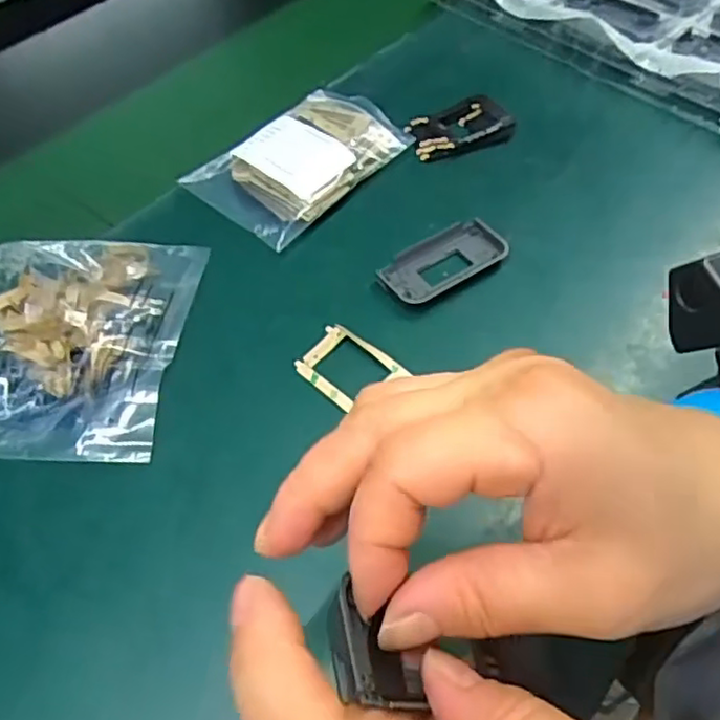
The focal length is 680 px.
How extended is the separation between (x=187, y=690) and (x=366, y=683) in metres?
0.128

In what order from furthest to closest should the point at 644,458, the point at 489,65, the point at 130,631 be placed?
the point at 489,65
the point at 130,631
the point at 644,458

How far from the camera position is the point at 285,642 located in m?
0.143

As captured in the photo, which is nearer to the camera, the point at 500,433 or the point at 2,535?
the point at 500,433

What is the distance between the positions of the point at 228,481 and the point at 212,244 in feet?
0.515

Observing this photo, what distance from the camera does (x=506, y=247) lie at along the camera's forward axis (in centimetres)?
39.8

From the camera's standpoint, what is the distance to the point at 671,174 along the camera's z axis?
45.8cm

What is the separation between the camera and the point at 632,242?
1.377ft

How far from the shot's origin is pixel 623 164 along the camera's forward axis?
1.518 ft

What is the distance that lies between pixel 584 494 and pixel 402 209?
0.962 ft

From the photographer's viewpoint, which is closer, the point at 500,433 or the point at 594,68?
the point at 500,433

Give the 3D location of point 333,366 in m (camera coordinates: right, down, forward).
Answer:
(-0.014, 0.003, 0.358)

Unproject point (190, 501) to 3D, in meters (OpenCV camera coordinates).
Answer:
(-0.079, 0.066, 0.320)

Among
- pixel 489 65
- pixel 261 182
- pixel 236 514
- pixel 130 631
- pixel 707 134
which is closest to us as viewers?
pixel 130 631

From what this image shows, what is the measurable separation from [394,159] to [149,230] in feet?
0.537

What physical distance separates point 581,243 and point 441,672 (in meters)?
0.307

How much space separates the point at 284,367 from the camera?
0.362 metres

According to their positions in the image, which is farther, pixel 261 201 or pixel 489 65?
pixel 489 65

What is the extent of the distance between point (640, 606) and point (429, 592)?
53 millimetres

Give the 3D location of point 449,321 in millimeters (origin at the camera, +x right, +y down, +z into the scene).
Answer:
(49, -21, 375)

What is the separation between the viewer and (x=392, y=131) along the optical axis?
0.461 m

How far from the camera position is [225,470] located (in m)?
0.331

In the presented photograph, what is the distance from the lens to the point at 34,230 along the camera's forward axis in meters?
0.448
